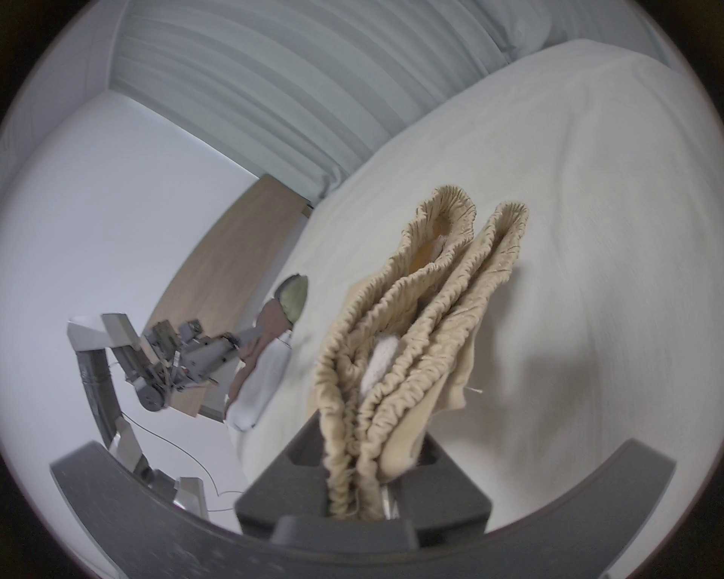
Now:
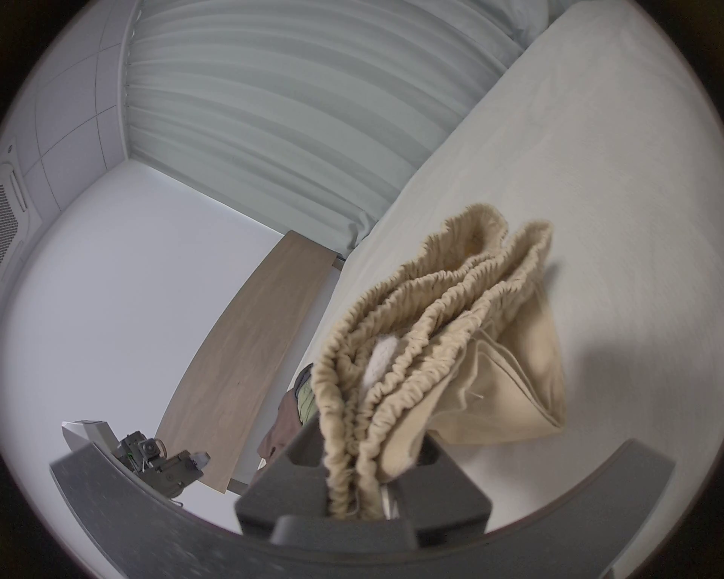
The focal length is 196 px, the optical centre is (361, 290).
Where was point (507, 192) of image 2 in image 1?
[440, 162]
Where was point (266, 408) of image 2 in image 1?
[237, 331]
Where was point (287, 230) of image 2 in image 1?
[263, 173]
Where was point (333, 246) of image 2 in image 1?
[305, 193]
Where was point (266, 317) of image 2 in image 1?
[239, 250]
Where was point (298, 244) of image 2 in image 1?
[272, 189]
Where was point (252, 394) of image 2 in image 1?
[224, 318]
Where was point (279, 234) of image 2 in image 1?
[255, 176]
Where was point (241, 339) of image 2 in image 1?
[215, 268]
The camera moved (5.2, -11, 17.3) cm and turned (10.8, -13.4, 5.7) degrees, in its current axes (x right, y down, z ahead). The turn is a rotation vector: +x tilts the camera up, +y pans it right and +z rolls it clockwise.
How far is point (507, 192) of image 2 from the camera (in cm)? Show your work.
Same point in image 1: (440, 162)
Lens distortion: too large to triangulate
Depth by eye ~ 18.8 cm
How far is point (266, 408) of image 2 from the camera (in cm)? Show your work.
Same point in image 1: (237, 331)
Lens distortion: too large to triangulate
Depth by eye ~ 76.3 cm
